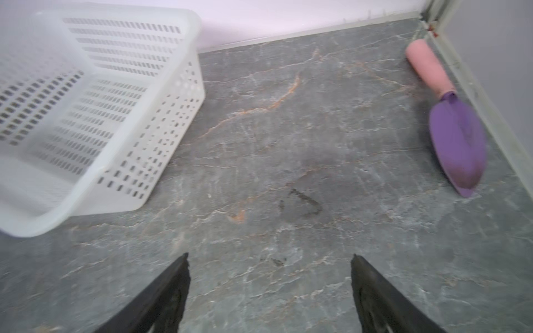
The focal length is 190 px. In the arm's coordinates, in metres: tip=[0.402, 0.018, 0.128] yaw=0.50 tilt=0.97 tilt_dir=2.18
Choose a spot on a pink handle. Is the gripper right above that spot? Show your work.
Pink handle: at (430, 65)
Where the gripper would land: (283, 271)
Gap right in the image ≈ 0.202 m
Gap up in the image ≈ 0.225 m
Image right, in the arm's axes = (cos(yaw), sin(yaw)) = (cos(0.50), sin(0.50)) = (0.878, 0.479)
Image up, in the arm's axes = (-sin(yaw), cos(yaw)) = (-0.479, 0.878)
Move = gap right × image right + gap up × image up = 0.202 × (0.878, 0.479) + 0.225 × (-0.479, 0.878) = (0.070, 0.294) m
Goal = tip + move = (0.402, 0.018) + (0.070, 0.294) = (0.472, 0.312) m
Distance to move = √(0.070² + 0.294²) = 0.302 m
Lined up (within 0.02 m)? 0.302 ≥ 0.02, so no
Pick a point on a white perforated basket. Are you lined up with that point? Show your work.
White perforated basket: at (86, 115)
Where the gripper would land: (283, 271)
Gap right in the image ≈ -0.361 m
Gap up in the image ≈ 0.234 m
Image right, in the arm's axes = (cos(yaw), sin(yaw)) = (cos(0.50), sin(0.50)) = (0.878, 0.479)
Image up, in the arm's axes = (-sin(yaw), cos(yaw)) = (-0.479, 0.878)
Move = gap right × image right + gap up × image up = -0.361 × (0.878, 0.479) + 0.234 × (-0.479, 0.878) = (-0.429, 0.033) m
Goal = tip + move = (0.402, 0.018) + (-0.429, 0.033) = (-0.027, 0.051) m
Distance to move = √((-0.429)² + 0.033²) = 0.430 m
Lined up (within 0.02 m)? 0.430 ≥ 0.02, so no
